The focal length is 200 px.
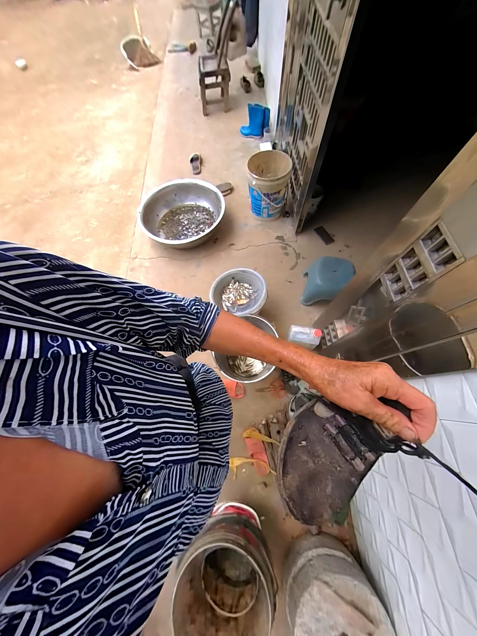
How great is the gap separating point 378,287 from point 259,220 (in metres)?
1.141

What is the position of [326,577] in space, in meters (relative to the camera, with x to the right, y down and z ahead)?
(0.305, 0.899, 0.701)

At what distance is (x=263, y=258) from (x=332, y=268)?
0.496m

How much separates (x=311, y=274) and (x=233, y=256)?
579mm

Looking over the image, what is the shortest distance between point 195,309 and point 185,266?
1255 mm

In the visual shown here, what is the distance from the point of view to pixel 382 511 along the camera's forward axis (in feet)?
2.282

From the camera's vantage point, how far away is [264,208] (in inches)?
57.89

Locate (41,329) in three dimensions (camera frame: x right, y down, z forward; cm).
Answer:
(-12.5, 0.8, 12.9)

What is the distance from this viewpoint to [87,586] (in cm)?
12.7

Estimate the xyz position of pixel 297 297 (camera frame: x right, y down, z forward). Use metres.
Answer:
(0.389, -0.133, 1.345)

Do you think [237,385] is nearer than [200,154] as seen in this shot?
Yes

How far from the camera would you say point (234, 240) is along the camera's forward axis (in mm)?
1528

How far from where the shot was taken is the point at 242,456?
1017mm

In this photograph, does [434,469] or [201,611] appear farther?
[201,611]

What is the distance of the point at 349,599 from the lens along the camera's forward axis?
26.31 inches

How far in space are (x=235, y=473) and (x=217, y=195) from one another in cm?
175.2

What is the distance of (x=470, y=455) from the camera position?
0.409 m

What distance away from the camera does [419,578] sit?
0.560 meters

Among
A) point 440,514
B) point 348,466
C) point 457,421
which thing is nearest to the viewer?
point 348,466

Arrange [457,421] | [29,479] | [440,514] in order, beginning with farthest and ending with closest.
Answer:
[440,514] → [457,421] → [29,479]

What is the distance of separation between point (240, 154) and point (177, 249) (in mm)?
1160

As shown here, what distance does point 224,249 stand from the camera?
1.520m

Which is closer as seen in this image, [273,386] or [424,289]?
[424,289]
